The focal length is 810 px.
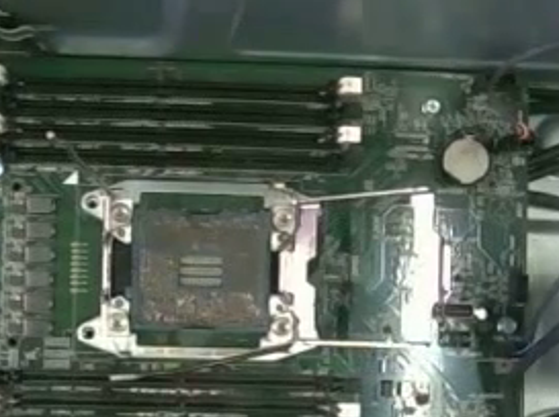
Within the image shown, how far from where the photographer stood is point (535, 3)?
31.2cm

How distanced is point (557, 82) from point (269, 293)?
167 mm

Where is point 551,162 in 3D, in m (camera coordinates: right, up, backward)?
(0.122, 0.019, -0.393)

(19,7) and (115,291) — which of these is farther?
(115,291)

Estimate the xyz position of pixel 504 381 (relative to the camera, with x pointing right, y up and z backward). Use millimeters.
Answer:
(98, -76, -364)

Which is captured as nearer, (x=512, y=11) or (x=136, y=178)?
(x=512, y=11)

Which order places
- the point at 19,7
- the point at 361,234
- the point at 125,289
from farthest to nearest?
the point at 361,234 → the point at 125,289 → the point at 19,7

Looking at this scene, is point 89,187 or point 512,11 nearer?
point 512,11

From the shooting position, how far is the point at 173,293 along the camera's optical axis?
34.2 cm

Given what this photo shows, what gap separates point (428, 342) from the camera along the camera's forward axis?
360 millimetres

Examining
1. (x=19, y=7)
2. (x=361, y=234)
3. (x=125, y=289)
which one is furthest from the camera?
(x=361, y=234)

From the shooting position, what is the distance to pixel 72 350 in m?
0.33

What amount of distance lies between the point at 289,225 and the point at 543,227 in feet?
0.41

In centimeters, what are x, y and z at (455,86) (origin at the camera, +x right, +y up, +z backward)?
(7.6, 5.2, -37.9)

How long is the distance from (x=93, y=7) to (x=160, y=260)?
10.5 cm

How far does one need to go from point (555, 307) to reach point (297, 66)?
0.16m

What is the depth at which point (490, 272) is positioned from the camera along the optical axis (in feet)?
1.22

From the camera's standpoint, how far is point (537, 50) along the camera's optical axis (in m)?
0.35

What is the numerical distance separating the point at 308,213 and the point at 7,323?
0.14 metres

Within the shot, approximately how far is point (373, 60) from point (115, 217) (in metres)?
0.13

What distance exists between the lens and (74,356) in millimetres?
334

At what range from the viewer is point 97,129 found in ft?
1.14

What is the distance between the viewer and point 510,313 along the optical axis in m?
0.37
